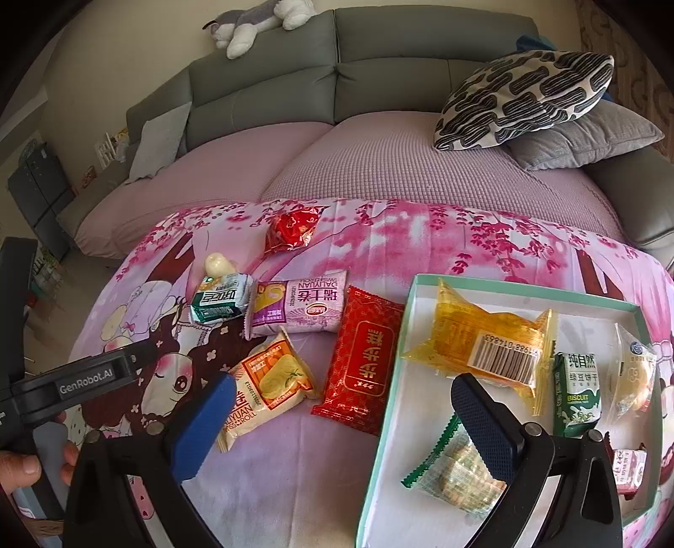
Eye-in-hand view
Distance from camera: which is greater, the orange-and-cream roll packet at (269, 379) or the purple packet at (303, 308)?
Answer: purple packet
I'd like the distance from the camera to the yellow wrapped cake at (476, 337). [inches] Digits only.
Answer: 5.5
Could you check if the green-edged cookie packet at (446, 471) is closer to the camera than 3 in? Yes or no?
Answer: no
Which is the more faraway one, the spot at (196, 124) or the long red packet at (362, 362)?
Answer: spot at (196, 124)
How much distance separates the camera from the spot at (530, 123) in inches? Digits only.
Answer: 10.9
